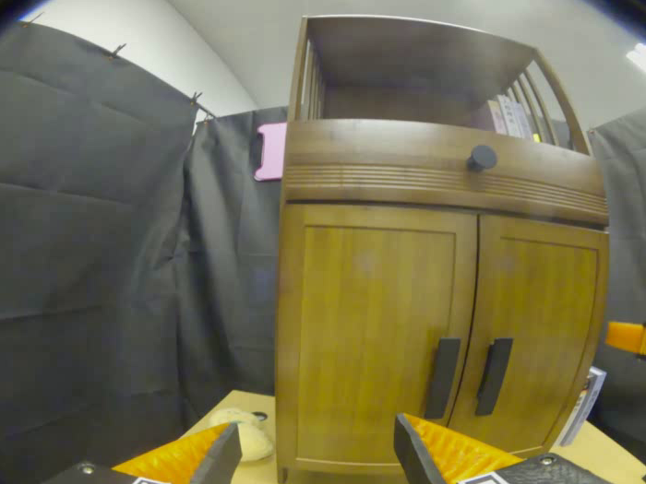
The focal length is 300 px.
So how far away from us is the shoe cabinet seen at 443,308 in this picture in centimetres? roughly 38.3 cm
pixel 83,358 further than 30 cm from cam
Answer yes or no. yes
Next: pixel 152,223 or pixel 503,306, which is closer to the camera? pixel 503,306
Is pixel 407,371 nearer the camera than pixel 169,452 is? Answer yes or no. no
